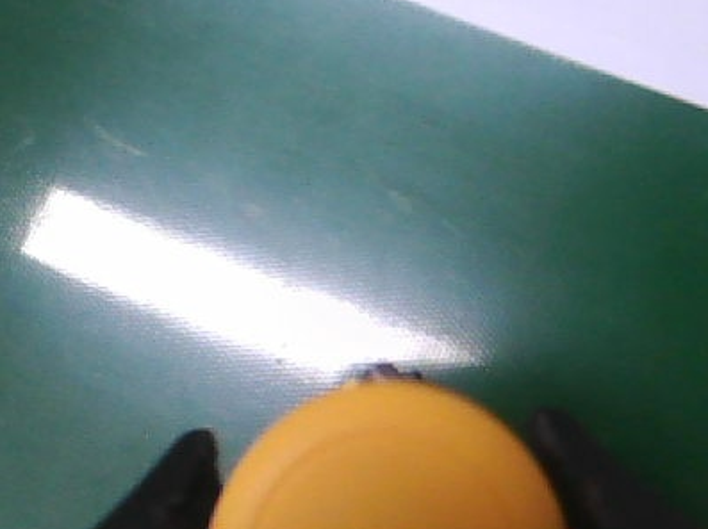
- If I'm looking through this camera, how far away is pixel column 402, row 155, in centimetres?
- 17.4 centimetres
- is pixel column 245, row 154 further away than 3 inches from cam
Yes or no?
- yes
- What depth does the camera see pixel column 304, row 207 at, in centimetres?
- 17.5 centimetres
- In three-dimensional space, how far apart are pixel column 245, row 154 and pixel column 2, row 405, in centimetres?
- 6.9 centimetres
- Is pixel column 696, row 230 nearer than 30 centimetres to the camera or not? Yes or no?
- yes
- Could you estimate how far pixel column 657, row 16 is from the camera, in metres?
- 0.247 metres
